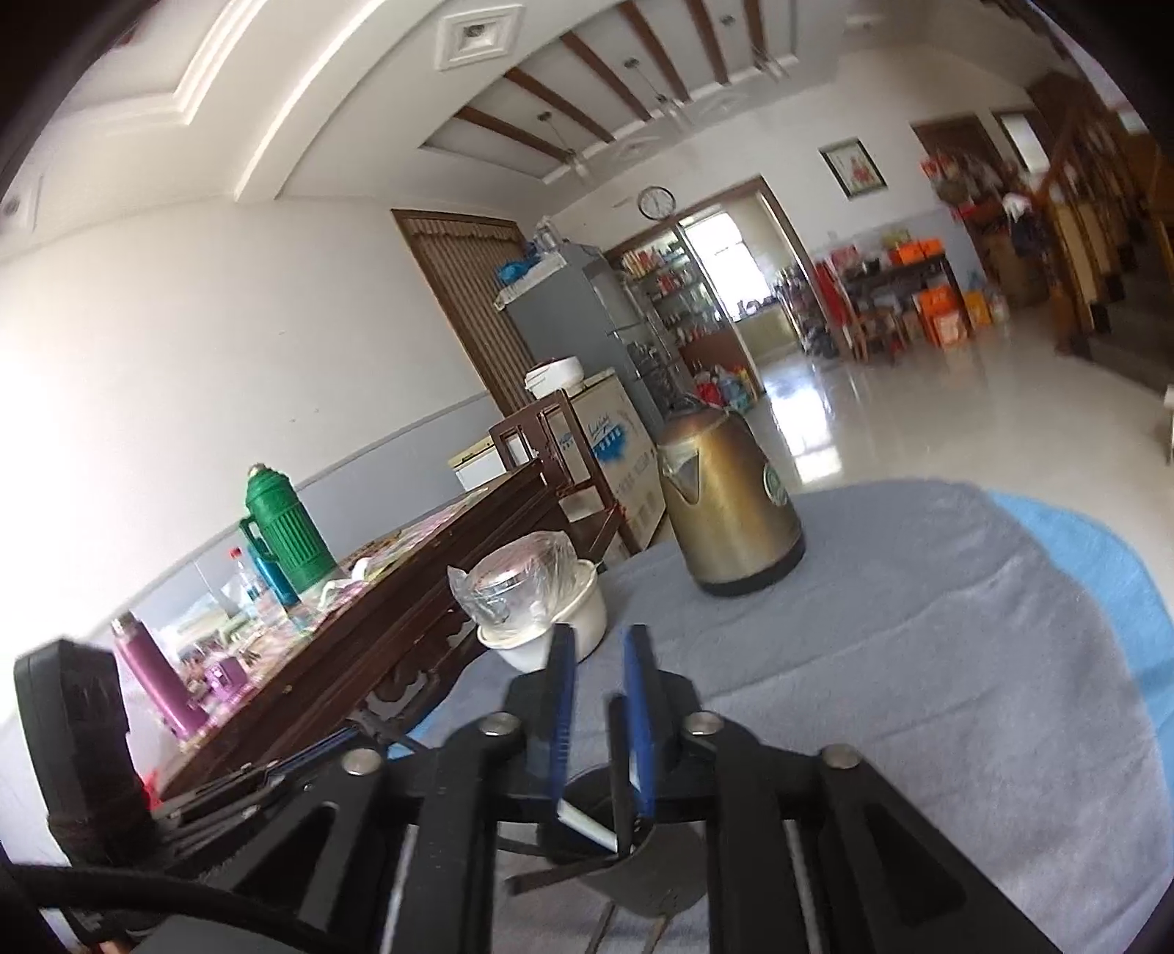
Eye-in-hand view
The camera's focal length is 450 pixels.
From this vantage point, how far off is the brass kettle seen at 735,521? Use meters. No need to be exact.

Approximately 0.48 meters.

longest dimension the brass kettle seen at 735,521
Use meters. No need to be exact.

Approximately 0.22 meters.

